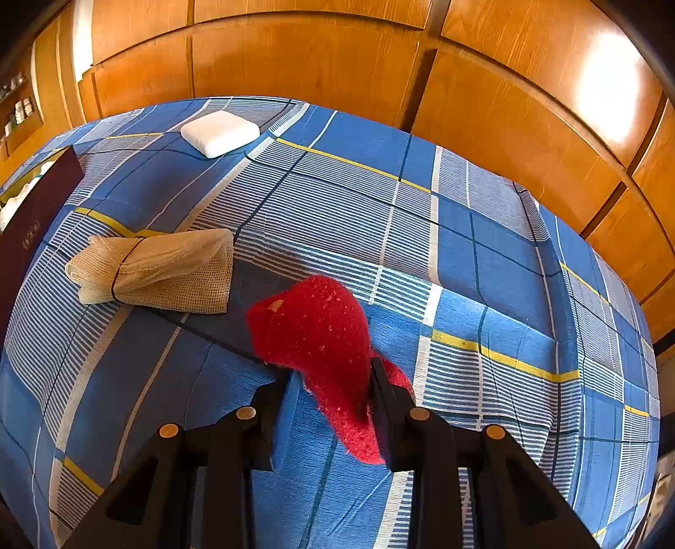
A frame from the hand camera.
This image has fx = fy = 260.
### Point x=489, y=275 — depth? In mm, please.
181 mm

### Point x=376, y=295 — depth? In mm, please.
148 mm

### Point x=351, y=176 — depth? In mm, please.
214 mm

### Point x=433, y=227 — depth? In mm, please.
198 mm

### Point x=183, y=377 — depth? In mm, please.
107 mm

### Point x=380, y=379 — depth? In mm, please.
97 mm

